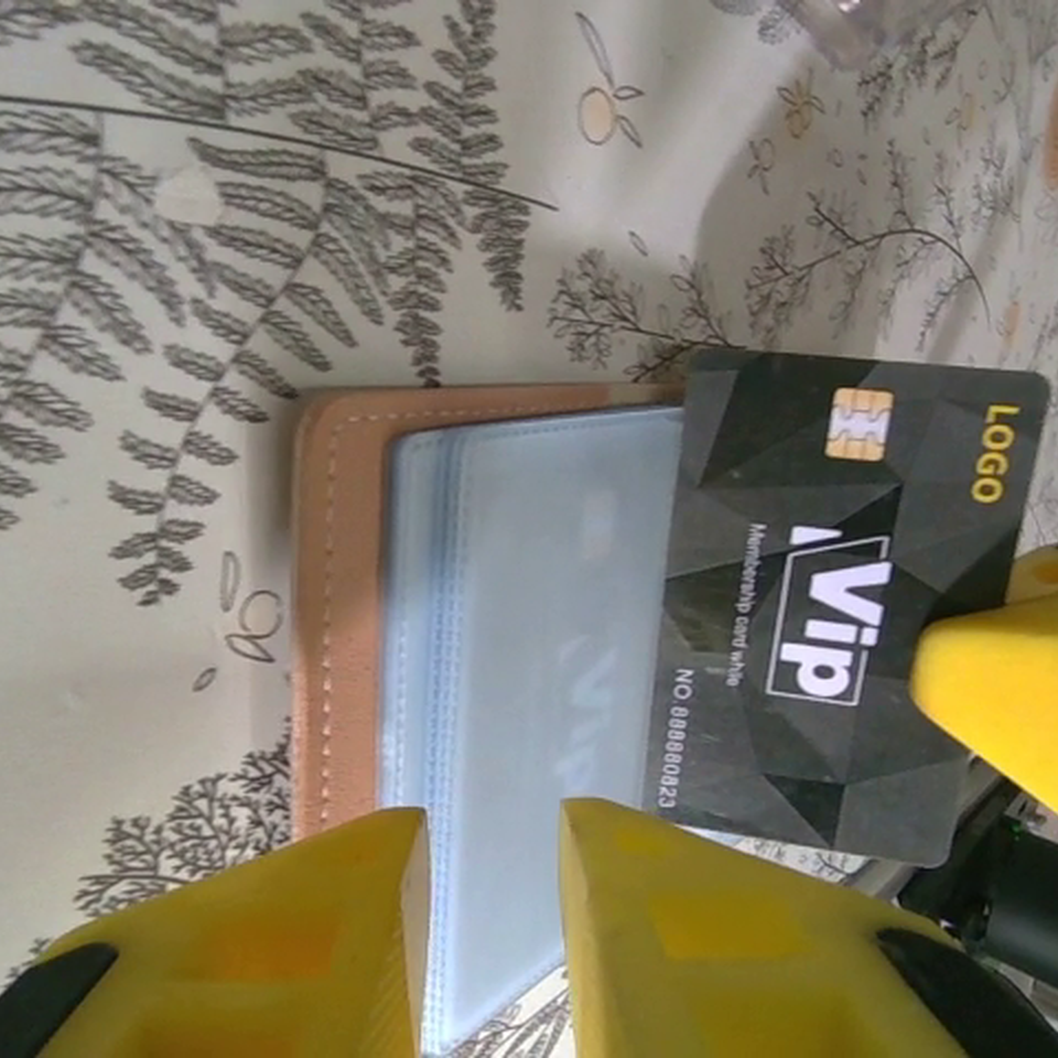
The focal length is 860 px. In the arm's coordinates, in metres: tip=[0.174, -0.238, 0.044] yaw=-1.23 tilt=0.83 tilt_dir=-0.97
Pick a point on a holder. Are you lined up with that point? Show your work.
Holder: pixel (494, 640)
Spot straight below the gripper: (362, 770)
Error right in the image ~ 0.021 m
Error up in the image ~ 0.013 m
Image right, in the arm's axes = (cos(yaw), sin(yaw)) = (cos(-1.23), sin(-1.23)) = (0.334, -0.942)
Image up, in the arm's axes = (-sin(yaw), cos(yaw)) = (0.942, 0.334)
Move = error right * image right + error up * image up = 0.021 * (0.334, -0.942) + 0.013 * (0.942, 0.334) = (0.019, -0.015) m
Target = tip + move = (0.174, -0.238) + (0.019, -0.015) = (0.193, -0.253) m
Distance to move = sqrt(0.019**2 + (-0.015)**2) = 0.024 m
Lined up (within 0.02 m)? 0.024 >= 0.02, so no
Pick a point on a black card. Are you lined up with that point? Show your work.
Black card: pixel (825, 598)
Spot straight below the gripper: (362, 770)
Error right in the image ~ 0.077 m
Error up in the image ~ 0.009 m
Image right, in the arm's axes = (cos(yaw), sin(yaw)) = (cos(-1.23), sin(-1.23)) = (0.334, -0.942)
Image up, in the arm's axes = (-sin(yaw), cos(yaw)) = (0.942, 0.334)
Move = error right * image right + error up * image up = 0.077 * (0.334, -0.942) + 0.009 * (0.942, 0.334) = (0.034, -0.070) m
Target = tip + move = (0.174, -0.238) + (0.034, -0.070) = (0.208, -0.308) m
Distance to move = sqrt(0.034**2 + (-0.070)**2) = 0.078 m
Lined up (within 0.02 m)? 0.078 >= 0.02, so no
